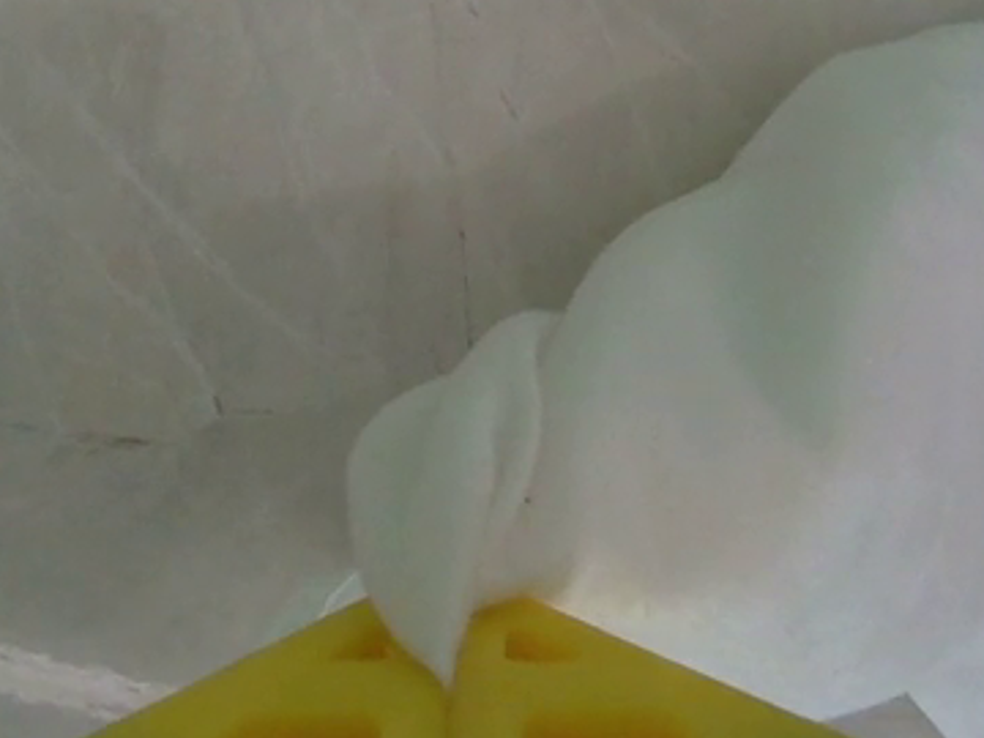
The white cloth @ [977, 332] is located 103mm from the end effector's fingertips.
